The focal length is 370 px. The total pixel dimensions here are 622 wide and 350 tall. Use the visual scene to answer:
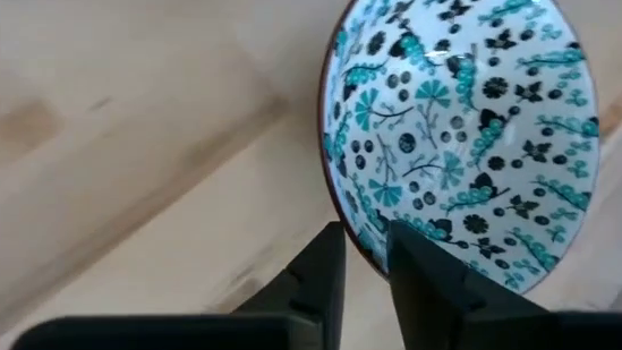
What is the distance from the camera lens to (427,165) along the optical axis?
141 mm

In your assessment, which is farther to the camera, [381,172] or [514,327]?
[381,172]

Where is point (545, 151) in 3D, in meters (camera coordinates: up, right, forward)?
(0.009, 0.086, 0.128)

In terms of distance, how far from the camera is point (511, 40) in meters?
0.129

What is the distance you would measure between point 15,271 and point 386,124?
0.138 metres

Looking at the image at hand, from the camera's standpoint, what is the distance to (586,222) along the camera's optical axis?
21.5 cm

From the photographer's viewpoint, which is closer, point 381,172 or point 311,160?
point 381,172

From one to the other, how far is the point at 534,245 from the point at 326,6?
124 mm

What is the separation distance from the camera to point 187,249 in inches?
5.66

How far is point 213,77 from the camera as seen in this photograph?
144mm

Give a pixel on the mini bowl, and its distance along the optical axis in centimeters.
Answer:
[462,128], 14.1 centimeters

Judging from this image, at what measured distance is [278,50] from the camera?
151 millimetres

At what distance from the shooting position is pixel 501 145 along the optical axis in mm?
135

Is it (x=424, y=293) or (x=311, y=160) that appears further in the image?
(x=311, y=160)

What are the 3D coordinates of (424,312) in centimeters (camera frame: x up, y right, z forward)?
(-2.7, 2.3, 7.2)

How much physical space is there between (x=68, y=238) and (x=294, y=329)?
127 millimetres

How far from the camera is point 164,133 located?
0.140 m

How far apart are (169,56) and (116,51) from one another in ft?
0.058
